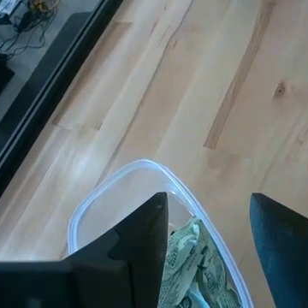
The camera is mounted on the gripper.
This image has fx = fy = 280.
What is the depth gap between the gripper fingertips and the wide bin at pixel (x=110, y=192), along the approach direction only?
13.9 centimeters.
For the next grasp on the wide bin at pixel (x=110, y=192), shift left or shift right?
Left.
